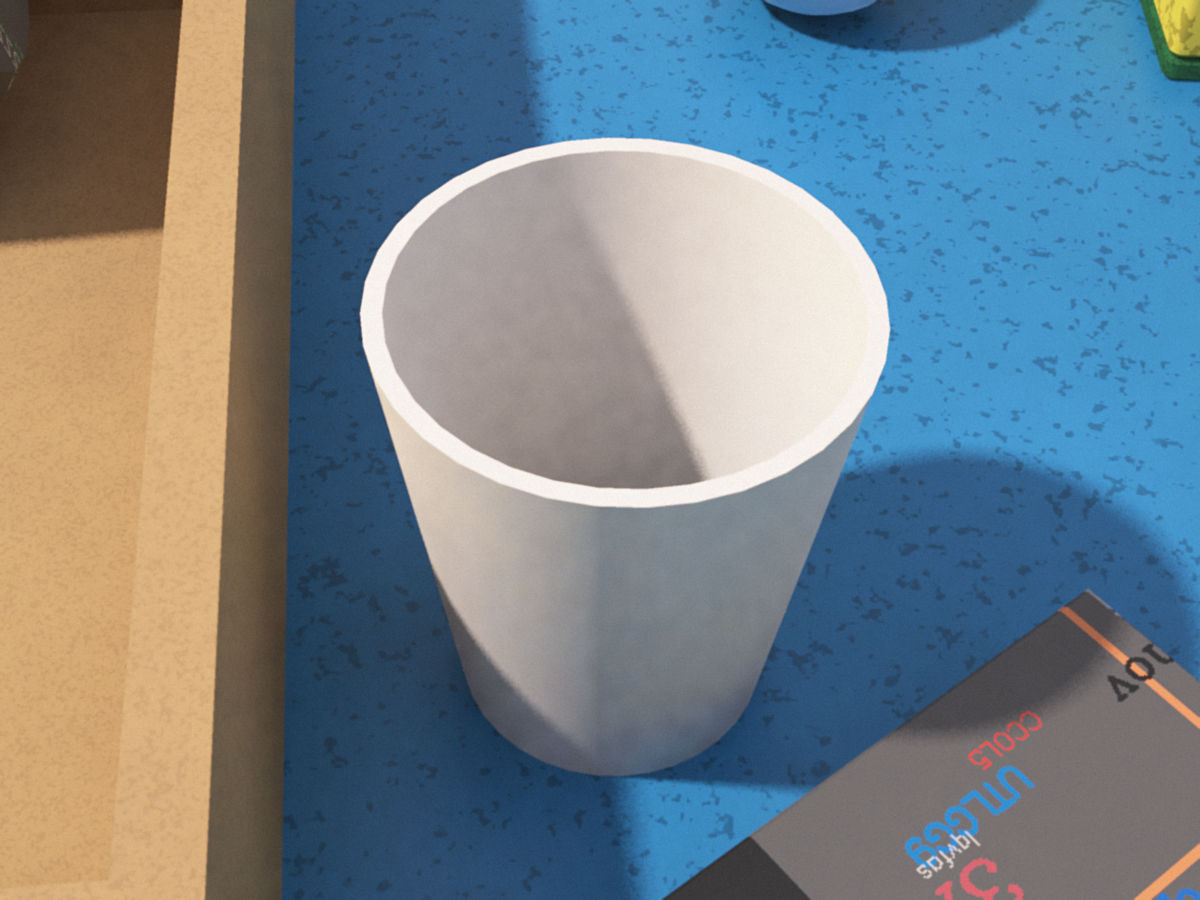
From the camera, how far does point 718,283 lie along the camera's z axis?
0.299 meters

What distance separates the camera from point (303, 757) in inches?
12.24

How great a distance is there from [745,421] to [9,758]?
5.35 inches

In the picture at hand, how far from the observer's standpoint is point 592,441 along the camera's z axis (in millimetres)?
325

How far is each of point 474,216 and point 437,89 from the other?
0.519 ft

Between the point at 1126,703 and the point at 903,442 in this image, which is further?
the point at 903,442

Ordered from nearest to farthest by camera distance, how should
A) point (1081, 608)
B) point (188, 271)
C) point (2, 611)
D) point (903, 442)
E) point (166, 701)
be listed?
point (166, 701), point (188, 271), point (1081, 608), point (2, 611), point (903, 442)

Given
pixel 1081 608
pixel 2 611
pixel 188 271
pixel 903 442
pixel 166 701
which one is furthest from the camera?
pixel 903 442

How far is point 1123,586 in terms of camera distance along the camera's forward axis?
13.33 inches

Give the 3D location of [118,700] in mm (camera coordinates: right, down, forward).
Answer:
(-83, 43, 314)

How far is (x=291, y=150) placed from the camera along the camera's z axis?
413mm

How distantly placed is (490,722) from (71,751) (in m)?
0.070

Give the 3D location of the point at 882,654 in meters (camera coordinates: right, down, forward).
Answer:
(0.051, 0.037, 0.327)

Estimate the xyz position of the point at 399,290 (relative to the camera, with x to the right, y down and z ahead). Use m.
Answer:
(-0.030, -0.024, 0.272)

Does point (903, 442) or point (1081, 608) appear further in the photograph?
point (903, 442)

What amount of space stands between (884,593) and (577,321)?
0.260 ft

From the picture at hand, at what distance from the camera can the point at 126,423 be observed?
357 millimetres

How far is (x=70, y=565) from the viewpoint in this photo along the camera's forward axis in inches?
13.13

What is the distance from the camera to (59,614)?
32.6cm

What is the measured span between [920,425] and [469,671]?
0.111 meters

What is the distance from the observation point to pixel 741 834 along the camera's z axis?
0.303 metres

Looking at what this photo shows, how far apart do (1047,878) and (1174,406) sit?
0.131 metres

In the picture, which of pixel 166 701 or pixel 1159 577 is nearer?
pixel 166 701
